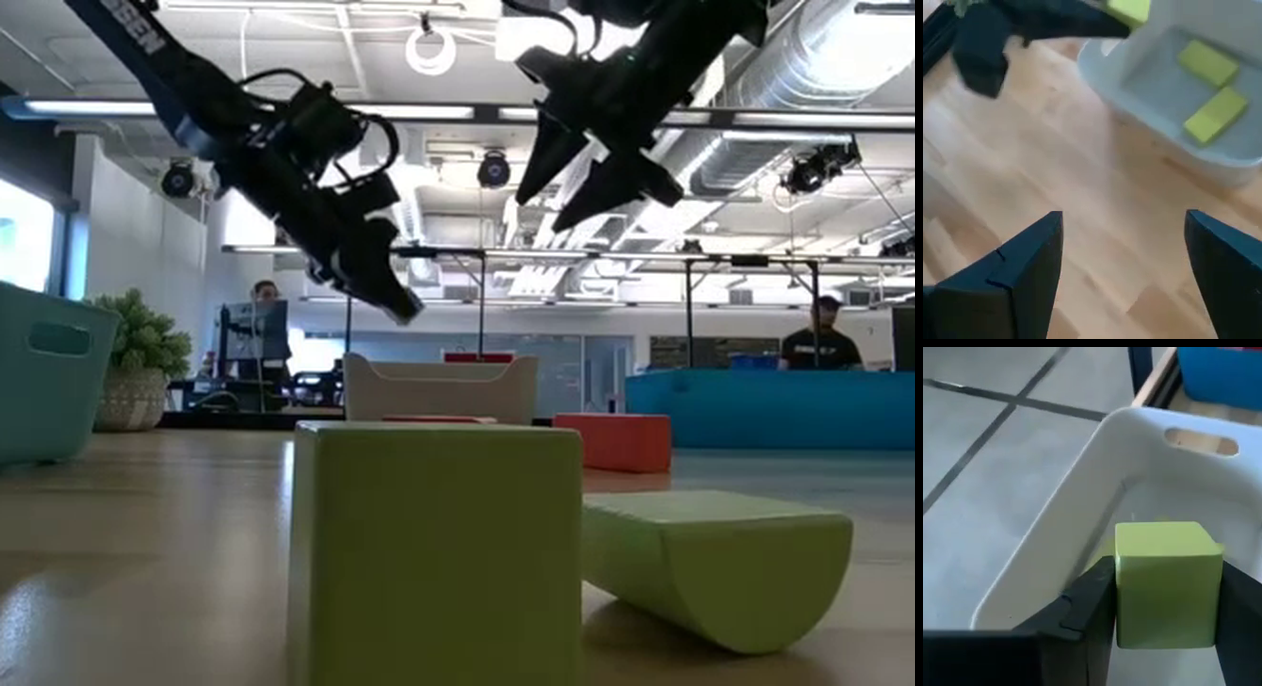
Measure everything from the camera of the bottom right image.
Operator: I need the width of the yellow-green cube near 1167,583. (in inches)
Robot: 1.1
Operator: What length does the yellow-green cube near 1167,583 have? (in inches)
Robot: 1.7
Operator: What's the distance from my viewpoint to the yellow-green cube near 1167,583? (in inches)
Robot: 3.4
